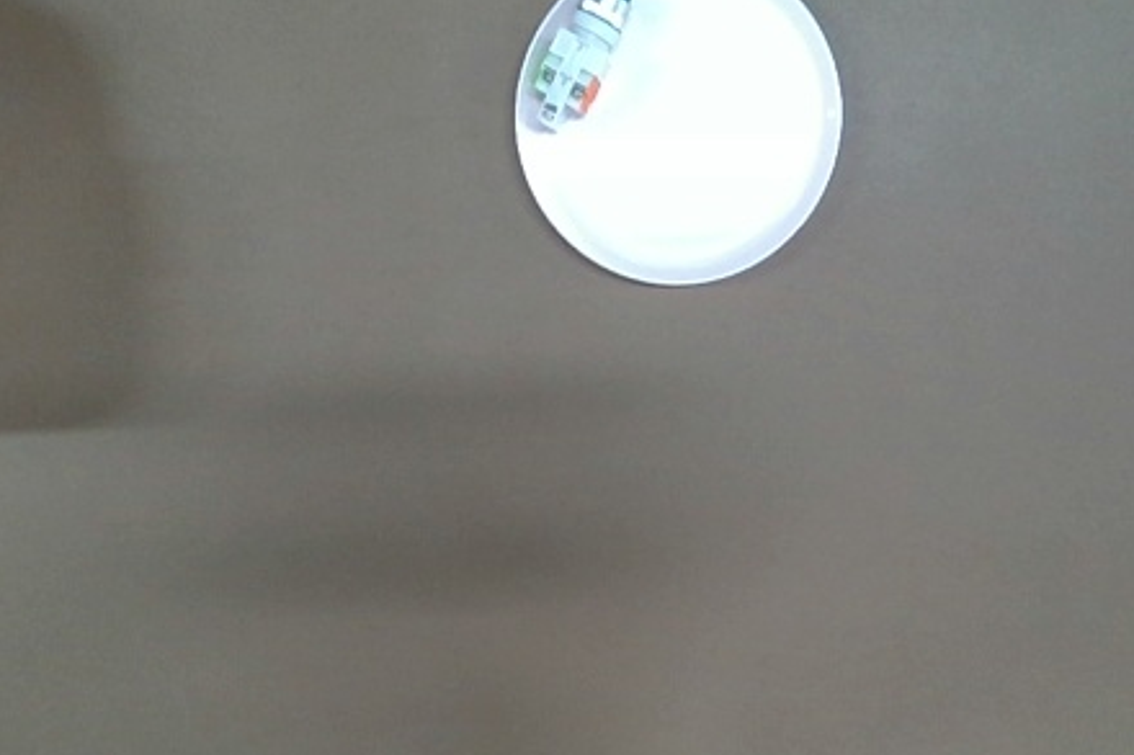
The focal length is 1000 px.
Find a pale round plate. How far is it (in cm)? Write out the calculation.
Position in the image: (699, 158)
Endpoints: (516, 115), (841, 115)
Size in pixels = 841 - 516 = 325 px
Real size ≈ 18.4 cm
Distance = focal length × real size / size in pixels = 1000 × 18.4 / 325 = 56.6 cm
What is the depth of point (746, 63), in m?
0.56
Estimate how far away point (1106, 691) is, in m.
0.65
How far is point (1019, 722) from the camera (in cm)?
65.6
